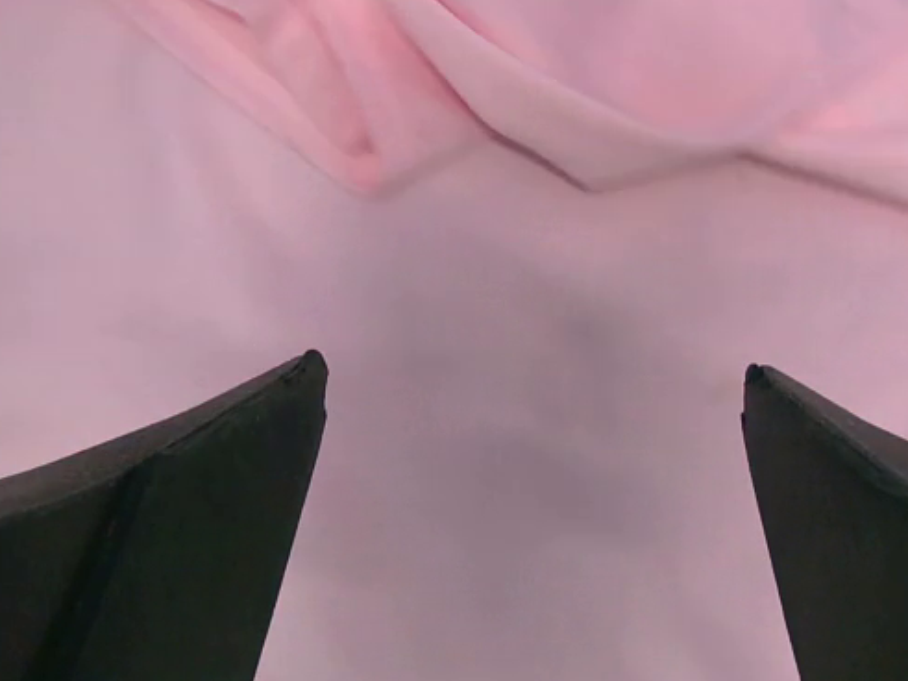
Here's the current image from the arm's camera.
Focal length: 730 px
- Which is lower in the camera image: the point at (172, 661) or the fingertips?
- The point at (172, 661).
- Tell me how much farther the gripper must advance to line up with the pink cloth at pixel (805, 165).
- Around 5.5 in.
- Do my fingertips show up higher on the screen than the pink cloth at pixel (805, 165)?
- No.
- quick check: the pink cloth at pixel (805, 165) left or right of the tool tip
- Right.
